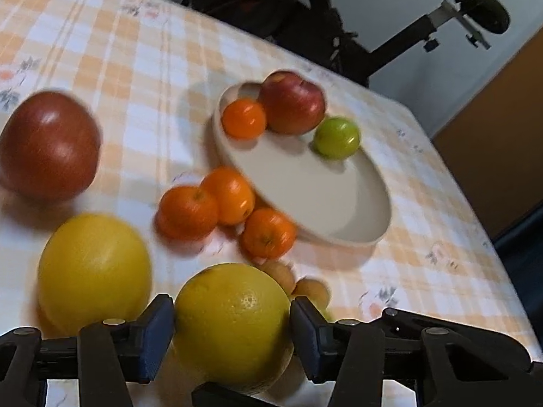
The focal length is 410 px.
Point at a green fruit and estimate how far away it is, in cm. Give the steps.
Location: (336, 138)
Edges: (337, 116), (337, 159)
Size in the image = 159 - 116 = 43 px
Physical size ≈ 4.3 cm
Distance = focal length * physical size / size in the image = 410 * 4.3 / 43 = 41.0 cm
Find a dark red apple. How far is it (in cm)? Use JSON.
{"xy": [48, 143], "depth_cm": 18.6}
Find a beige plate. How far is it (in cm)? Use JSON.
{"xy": [339, 201], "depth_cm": 37.7}
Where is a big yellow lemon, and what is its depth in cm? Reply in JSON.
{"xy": [94, 266], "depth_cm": 16.2}
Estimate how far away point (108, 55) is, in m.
0.345
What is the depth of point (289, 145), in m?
0.390
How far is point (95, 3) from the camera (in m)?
0.395
